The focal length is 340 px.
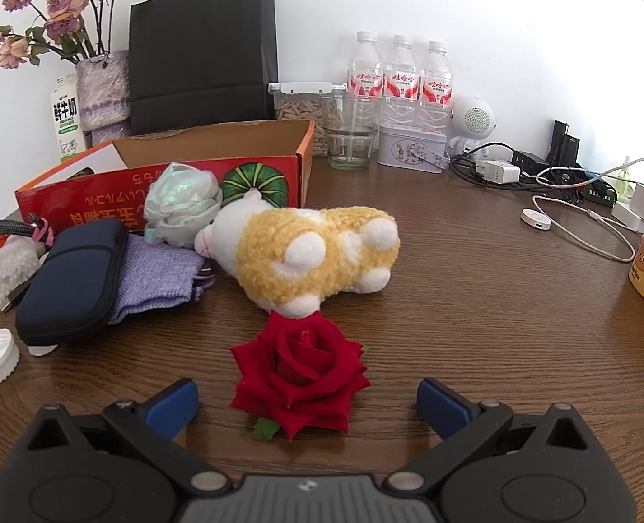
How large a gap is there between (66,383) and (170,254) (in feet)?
0.388

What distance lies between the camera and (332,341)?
136 millimetres

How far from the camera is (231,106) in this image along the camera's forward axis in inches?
19.11

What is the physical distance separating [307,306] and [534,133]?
65.5cm

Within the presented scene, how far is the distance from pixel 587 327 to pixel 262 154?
44.2cm

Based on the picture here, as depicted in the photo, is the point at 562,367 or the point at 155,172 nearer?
the point at 562,367

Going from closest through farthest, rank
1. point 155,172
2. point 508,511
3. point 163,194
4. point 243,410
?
point 508,511
point 243,410
point 163,194
point 155,172

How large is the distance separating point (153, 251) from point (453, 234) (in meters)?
0.262

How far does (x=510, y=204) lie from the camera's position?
0.401 meters

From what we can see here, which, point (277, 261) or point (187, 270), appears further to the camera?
point (187, 270)

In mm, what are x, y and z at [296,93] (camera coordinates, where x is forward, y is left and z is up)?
(464, 36, 257)

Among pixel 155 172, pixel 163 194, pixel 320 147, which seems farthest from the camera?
pixel 320 147

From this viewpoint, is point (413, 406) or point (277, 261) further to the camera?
point (277, 261)

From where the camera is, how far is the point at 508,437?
7.4cm

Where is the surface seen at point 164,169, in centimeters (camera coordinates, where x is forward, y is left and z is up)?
(25.0, 12.8, 7.9)

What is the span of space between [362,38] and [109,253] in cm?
51.1

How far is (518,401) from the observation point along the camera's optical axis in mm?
143

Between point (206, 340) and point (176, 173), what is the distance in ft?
0.424

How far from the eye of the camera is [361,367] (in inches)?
5.32

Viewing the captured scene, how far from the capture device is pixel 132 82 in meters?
0.460

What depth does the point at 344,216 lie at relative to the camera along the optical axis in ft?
0.642

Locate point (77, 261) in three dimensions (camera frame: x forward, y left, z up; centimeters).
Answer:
(17.8, 16.0, 0.5)

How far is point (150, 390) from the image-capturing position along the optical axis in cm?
14.5
